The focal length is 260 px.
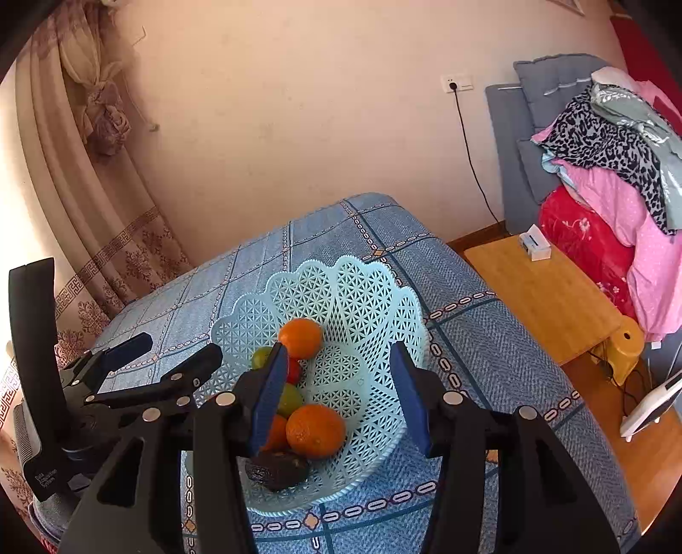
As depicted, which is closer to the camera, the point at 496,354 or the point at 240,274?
the point at 496,354

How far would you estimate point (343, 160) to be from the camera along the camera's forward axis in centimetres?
107.4

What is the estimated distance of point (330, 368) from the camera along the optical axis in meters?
0.217

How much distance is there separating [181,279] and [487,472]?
0.663 m

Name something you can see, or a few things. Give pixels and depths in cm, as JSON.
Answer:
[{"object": "basket", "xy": [409, 315], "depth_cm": 16.9}]

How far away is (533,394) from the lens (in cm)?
13.3

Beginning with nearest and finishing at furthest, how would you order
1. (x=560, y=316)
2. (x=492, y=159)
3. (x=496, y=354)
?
(x=496, y=354)
(x=560, y=316)
(x=492, y=159)

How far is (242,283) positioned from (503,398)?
1.283 ft

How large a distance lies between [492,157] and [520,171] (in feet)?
0.608

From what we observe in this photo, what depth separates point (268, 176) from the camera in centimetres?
106.4

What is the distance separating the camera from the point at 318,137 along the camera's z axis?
3.296 feet

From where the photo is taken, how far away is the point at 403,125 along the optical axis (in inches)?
39.91

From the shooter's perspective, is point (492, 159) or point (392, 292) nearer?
point (392, 292)

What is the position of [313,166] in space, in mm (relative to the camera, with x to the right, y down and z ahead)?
(-110, -502, 1071)

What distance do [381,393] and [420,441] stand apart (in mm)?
112

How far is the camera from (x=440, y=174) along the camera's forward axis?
116.0 centimetres

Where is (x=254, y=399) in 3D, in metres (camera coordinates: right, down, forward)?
(-0.028, 0.039, 0.077)

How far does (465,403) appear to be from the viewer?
0.234ft
